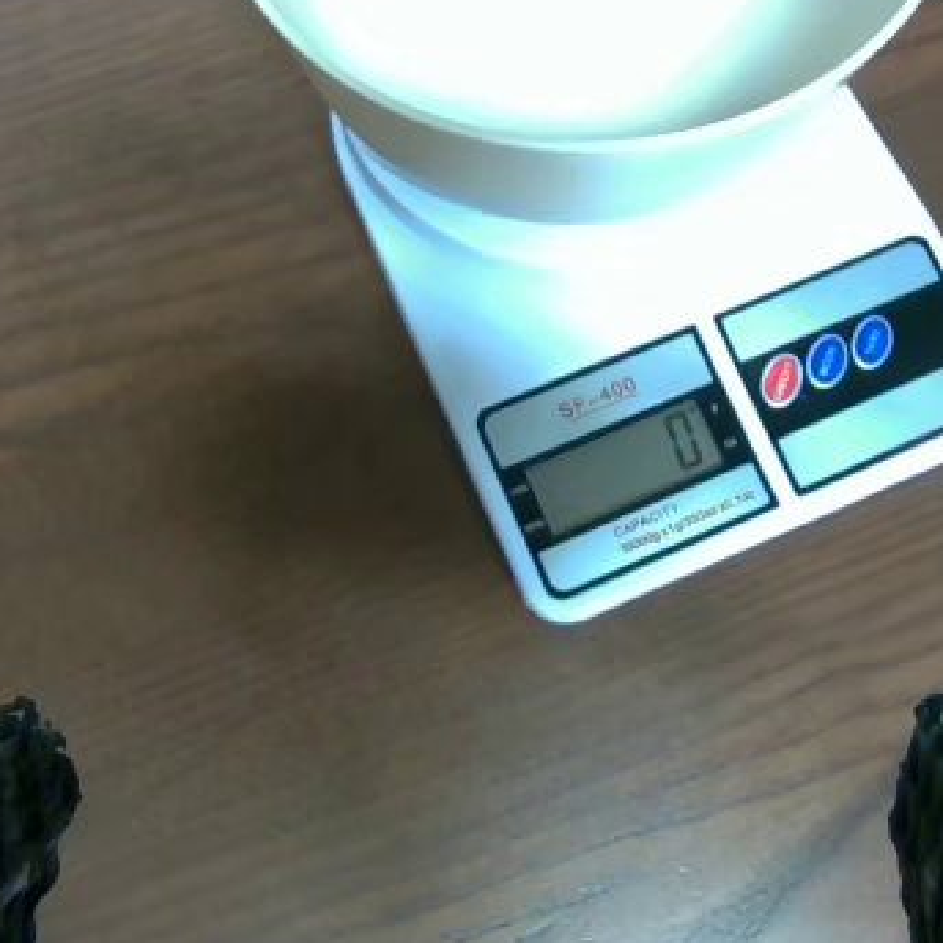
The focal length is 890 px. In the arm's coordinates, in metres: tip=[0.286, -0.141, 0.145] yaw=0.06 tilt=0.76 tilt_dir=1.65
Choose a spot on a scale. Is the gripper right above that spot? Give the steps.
Scale: at (716, 360)
Where the gripper would land: (494, 752)
Offset right in the image ≈ 0.061 m
Offset up in the image ≈ 0.105 m
Image right, in the arm's axes = (cos(yaw), sin(yaw)) = (cos(0.06), sin(0.06)) = (0.998, 0.060)
Image up, in the arm's axes = (-sin(yaw), cos(yaw)) = (-0.060, 0.998)
Move = offset right * image right + offset up * image up = 0.061 * (0.998, 0.060) + 0.105 * (-0.060, 0.998) = (0.055, 0.108) m
New position = tip + move = (0.286, -0.141) + (0.055, 0.108) = (0.341, -0.033) m
Length of the move = sqrt(0.055^2 + 0.108^2) = 0.121 m
Lined up (within 0.02 m)? 0.121 >= 0.02, so no
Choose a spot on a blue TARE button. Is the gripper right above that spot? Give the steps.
Blue TARE button: at (875, 335)
Where the gripper would land: (494, 752)
Offset right in the image ≈ 0.107 m
Offset up in the image ≈ 0.113 m
Image right, in the arm's axes = (cos(yaw), sin(yaw)) = (cos(0.06), sin(0.06)) = (0.998, 0.060)
Image up, in the arm's axes = (-sin(yaw), cos(yaw)) = (-0.060, 0.998)
Move = offset right * image right + offset up * image up = 0.107 * (0.998, 0.060) + 0.113 * (-0.060, 0.998) = (0.100, 0.119) m
New position = tip + move = (0.286, -0.141) + (0.100, 0.119) = (0.386, -0.022) m
Length of the move = sqrt(0.100^2 + 0.119^2) = 0.155 m
Lined up (within 0.02 m)? 0.155 >= 0.02, so no
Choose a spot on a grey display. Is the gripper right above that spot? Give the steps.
Grey display: at (656, 453)
Where the gripper would land: (494, 752)
Offset right in the image ≈ 0.044 m
Offset up in the image ≈ 0.079 m
Image right, in the arm's axes = (cos(yaw), sin(yaw)) = (cos(0.06), sin(0.06)) = (0.998, 0.060)
Image up, in the arm's axes = (-sin(yaw), cos(yaw)) = (-0.060, 0.998)
Move = offset right * image right + offset up * image up = 0.044 * (0.998, 0.060) + 0.079 * (-0.060, 0.998) = (0.039, 0.081) m
New position = tip + move = (0.286, -0.141) + (0.039, 0.081) = (0.325, -0.060) m
Length of the move = sqrt(0.039^2 + 0.081^2) = 0.090 m
Lined up (within 0.02 m)? 0.090 >= 0.02, so no
